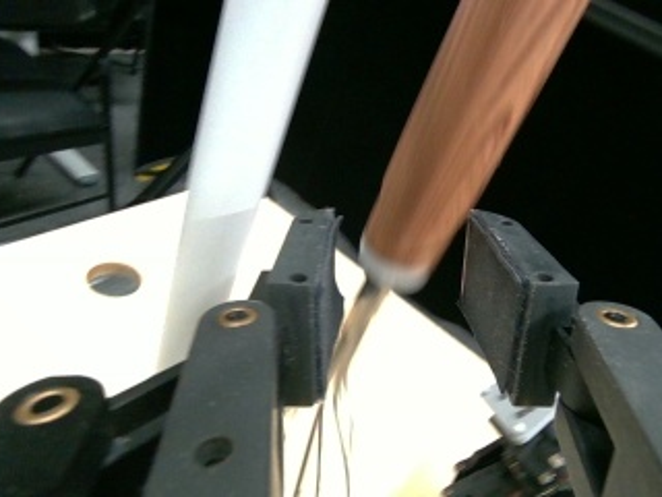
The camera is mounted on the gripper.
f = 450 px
The distance between the lens and the spot at pixel x=321, y=141 is five feet.
A straight line from the spot at pixel x=52, y=77 to the spot at pixel x=634, y=237 would be five feet long.
The depth of the spot at pixel x=52, y=77 is four feet.
Comparing the spot at pixel x=92, y=203 and the spot at pixel x=634, y=237, the more distant object is the spot at pixel x=92, y=203.
The camera is separated from the spot at pixel x=100, y=148 by five feet.
The z-distance from the camera to the spot at pixel x=1, y=185 is five feet.
